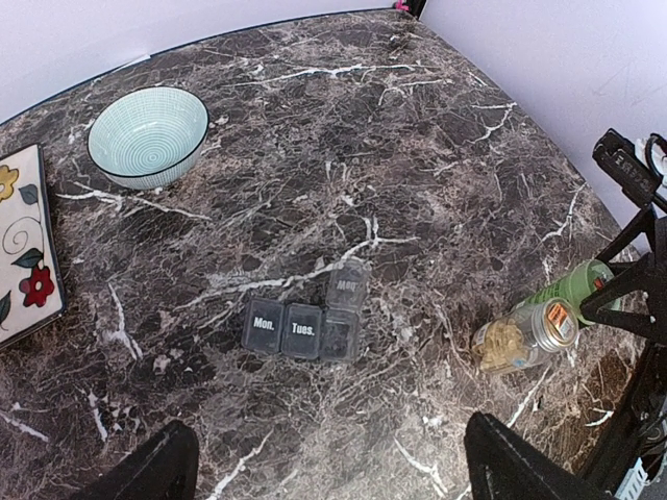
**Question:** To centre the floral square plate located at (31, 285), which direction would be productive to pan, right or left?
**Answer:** left

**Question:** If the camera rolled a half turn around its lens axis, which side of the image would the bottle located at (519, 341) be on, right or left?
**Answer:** left

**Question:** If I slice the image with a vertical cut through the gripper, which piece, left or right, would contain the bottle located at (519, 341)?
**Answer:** right

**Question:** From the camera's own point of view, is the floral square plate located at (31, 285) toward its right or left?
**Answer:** left

